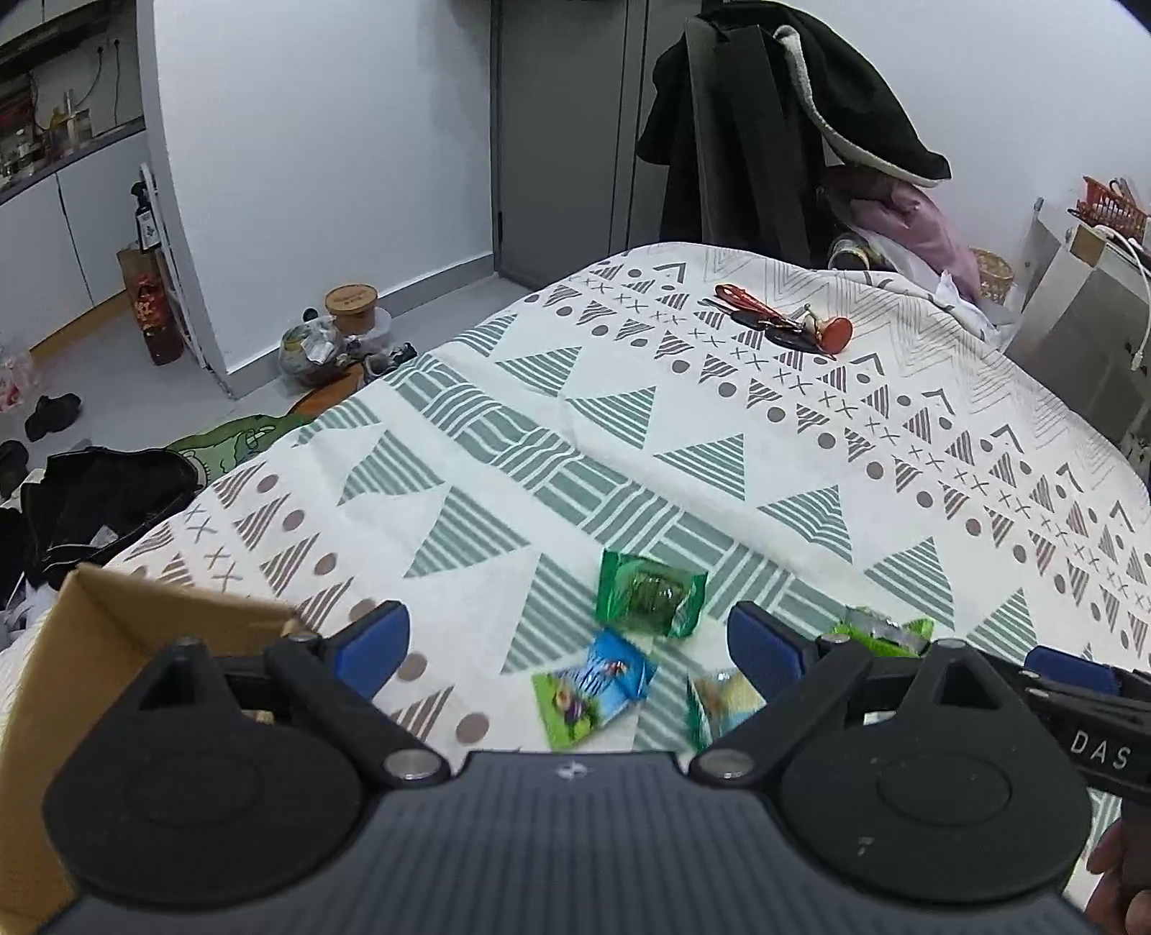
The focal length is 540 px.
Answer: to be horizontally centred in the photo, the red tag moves left.
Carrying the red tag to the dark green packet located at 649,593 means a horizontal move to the left in the frame.
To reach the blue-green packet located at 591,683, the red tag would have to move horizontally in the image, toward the left.
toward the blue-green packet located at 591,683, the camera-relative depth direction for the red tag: closer
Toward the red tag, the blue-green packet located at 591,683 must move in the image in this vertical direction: up.
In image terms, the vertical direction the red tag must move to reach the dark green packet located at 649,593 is down.
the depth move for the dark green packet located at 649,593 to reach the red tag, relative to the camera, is farther
